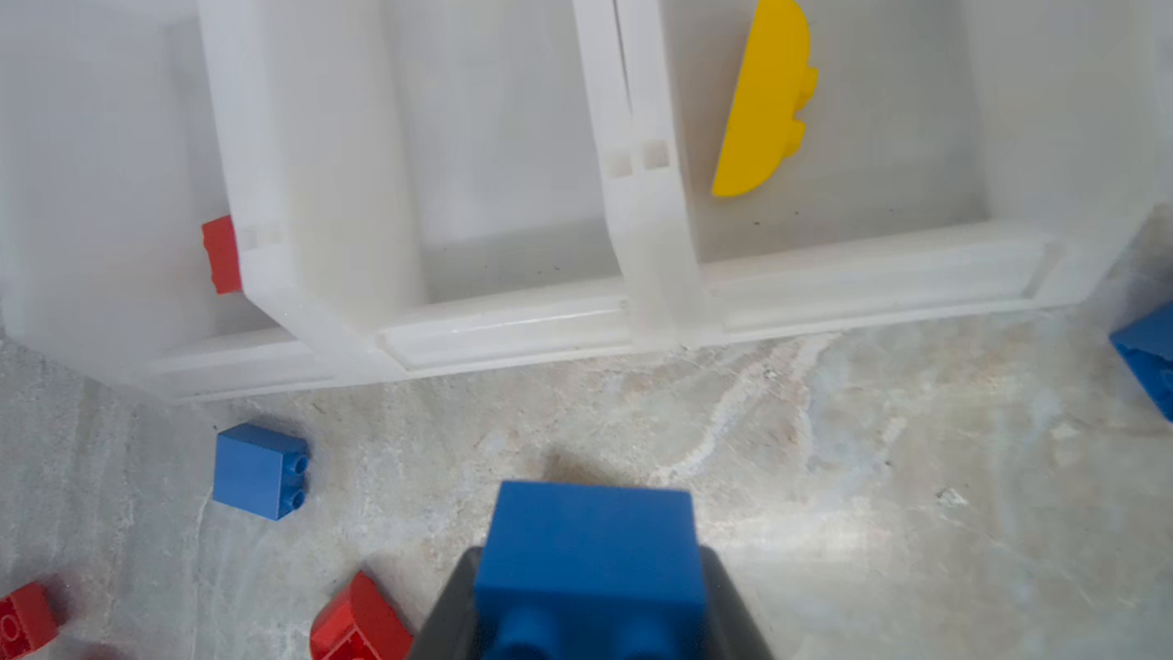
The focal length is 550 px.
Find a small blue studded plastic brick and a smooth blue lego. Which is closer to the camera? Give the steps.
Small blue studded plastic brick: pixel (261, 460), depth ≈ 25.6 cm
Smooth blue lego: pixel (589, 573), depth ≈ 7.8 cm
Compare the depths: 7.8 < 25.6
Answer: smooth blue lego
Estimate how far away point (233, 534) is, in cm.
28.2
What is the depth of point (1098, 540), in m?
0.192
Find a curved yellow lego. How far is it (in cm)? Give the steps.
Location: (763, 135)
Edge pixels: (735, 89), (804, 105)
Size in the image = √((804 - 735)² + (105 - 89)²) = 71 px
Actual size ≈ 2.2 cm
Distance = focal length · actual size / size in the image = 550 · 2.2 / 71 = 17.0 cm
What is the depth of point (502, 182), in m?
0.235
